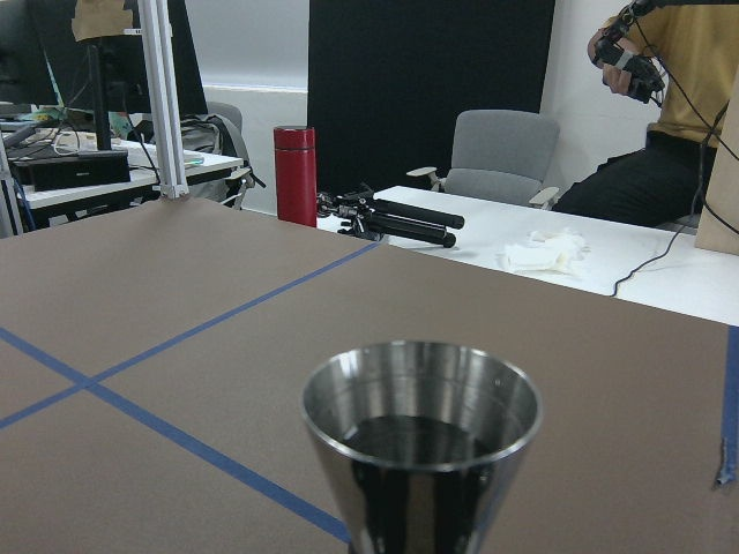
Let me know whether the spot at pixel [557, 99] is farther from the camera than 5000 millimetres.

No.

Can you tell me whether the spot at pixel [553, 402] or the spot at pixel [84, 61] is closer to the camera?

It's the spot at pixel [553, 402].

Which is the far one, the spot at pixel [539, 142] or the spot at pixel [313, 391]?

That's the spot at pixel [539, 142].

